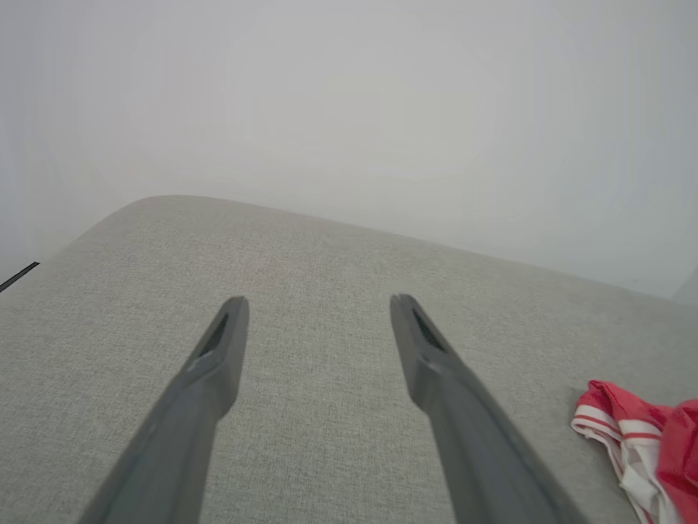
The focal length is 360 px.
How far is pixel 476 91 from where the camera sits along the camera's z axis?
0.568 meters

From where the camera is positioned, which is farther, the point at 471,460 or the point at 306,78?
the point at 306,78

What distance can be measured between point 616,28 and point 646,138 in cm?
19.8

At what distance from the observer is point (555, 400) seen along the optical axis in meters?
0.291

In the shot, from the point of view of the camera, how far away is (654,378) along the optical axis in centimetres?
33.5

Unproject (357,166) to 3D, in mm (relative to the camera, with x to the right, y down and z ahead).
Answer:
(14, -172, 637)

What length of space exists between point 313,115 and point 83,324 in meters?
0.466

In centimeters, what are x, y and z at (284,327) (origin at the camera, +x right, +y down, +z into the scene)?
(-5.5, 5.5, 30.4)

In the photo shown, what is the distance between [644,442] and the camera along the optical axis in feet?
0.824

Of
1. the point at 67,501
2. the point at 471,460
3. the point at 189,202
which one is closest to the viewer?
the point at 471,460

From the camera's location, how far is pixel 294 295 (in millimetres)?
343

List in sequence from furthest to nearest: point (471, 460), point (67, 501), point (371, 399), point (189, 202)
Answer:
point (189, 202), point (371, 399), point (67, 501), point (471, 460)

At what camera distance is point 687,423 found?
23.2 cm

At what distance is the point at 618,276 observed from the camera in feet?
2.517

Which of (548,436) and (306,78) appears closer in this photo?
(548,436)

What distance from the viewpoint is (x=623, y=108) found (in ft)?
1.907

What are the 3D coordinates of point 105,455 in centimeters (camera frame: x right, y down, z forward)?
(-13.7, 10.9, 18.9)

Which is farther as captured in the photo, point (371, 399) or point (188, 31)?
point (188, 31)

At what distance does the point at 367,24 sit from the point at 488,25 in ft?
0.572

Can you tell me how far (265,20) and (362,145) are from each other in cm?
24.3

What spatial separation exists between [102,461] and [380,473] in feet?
0.521

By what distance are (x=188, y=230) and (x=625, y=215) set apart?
2.509 feet

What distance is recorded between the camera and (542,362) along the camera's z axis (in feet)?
1.070
